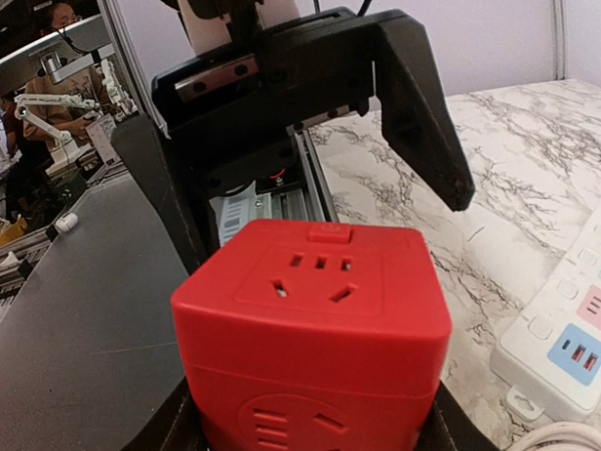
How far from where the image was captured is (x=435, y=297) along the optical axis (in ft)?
0.224

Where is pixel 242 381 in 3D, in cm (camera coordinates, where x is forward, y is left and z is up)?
(6.7, 1.2, -3.4)

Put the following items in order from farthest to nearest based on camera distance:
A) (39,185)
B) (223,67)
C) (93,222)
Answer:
1. (39,185)
2. (93,222)
3. (223,67)

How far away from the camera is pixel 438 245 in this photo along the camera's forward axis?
292 mm

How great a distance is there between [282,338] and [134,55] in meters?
0.723

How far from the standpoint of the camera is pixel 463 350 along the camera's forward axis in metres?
0.202

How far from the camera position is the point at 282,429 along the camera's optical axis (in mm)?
69

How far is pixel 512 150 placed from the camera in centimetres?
39.3

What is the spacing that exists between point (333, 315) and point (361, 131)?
0.531 metres

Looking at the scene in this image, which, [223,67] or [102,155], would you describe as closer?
[223,67]

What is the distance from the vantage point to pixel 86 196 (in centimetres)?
67.8

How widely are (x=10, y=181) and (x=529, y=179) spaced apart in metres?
3.841

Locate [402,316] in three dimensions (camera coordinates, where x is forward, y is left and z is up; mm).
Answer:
(62, -20, -18)

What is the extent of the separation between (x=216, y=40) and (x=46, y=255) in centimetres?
56.4

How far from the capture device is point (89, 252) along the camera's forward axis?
449 millimetres

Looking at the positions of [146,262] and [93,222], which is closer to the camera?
[146,262]

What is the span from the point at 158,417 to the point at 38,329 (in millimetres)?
404

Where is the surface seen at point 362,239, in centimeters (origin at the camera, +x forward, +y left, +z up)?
(9.5, -1.8, -0.4)

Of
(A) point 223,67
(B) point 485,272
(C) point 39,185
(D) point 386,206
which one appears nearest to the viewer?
(A) point 223,67

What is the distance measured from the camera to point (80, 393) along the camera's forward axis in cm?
23.7

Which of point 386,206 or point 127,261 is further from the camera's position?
point 127,261

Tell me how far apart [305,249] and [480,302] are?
0.667 ft

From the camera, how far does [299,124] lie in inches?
6.77
